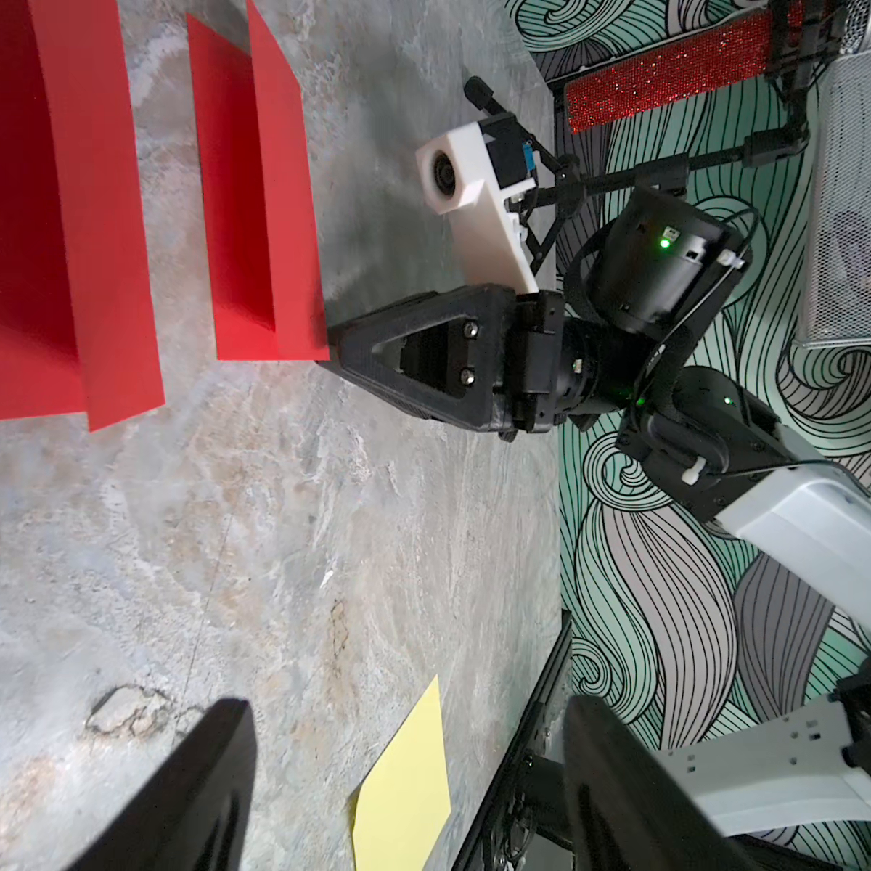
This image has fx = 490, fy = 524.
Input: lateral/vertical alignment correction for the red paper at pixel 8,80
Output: Left 11.1 cm, up 11.1 cm
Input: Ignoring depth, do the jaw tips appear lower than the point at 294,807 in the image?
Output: No
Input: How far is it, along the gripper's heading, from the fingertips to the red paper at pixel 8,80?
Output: 10.1 cm
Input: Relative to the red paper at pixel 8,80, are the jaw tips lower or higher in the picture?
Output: Lower
